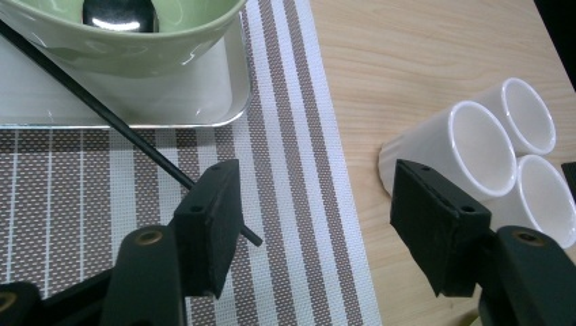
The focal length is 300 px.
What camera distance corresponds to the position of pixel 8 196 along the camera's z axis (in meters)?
0.133

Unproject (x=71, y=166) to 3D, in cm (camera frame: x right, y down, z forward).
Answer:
(-10.8, 0.2, 14.6)

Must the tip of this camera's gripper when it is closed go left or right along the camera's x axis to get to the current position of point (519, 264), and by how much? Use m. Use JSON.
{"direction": "right", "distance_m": 0.036}

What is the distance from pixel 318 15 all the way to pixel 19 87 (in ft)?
0.701

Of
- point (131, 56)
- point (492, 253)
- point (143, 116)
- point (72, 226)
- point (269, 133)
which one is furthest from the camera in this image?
point (269, 133)

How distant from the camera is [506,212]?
0.191 m

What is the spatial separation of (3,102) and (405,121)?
0.884ft

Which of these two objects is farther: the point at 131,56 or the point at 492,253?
the point at 131,56

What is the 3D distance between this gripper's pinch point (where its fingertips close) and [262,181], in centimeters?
7.8

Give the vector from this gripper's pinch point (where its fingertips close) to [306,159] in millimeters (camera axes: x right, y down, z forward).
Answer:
(3, -10, 92)

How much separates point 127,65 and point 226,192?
0.087 metres

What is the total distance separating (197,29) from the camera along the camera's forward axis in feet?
0.387

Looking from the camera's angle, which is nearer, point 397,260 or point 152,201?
point 152,201

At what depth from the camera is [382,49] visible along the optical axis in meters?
0.279

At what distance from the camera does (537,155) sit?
0.208 meters

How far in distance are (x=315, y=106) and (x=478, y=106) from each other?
4.30 inches

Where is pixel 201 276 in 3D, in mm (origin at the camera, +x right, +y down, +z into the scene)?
(-21, 28, 72)

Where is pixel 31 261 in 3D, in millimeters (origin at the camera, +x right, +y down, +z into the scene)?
(-114, 44, 130)

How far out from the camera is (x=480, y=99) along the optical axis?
22.8 cm

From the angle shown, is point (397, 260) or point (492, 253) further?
point (397, 260)

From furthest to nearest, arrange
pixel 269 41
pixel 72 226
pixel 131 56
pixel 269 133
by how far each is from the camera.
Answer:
pixel 269 41 > pixel 269 133 > pixel 72 226 > pixel 131 56

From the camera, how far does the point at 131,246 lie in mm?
63

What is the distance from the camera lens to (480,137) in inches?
8.09

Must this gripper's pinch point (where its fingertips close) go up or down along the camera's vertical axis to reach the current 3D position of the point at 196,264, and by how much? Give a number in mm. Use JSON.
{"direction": "down", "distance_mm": 17}

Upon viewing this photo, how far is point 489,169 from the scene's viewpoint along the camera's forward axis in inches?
7.85

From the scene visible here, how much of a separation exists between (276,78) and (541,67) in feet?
1.429

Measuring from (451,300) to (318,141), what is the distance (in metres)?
0.160
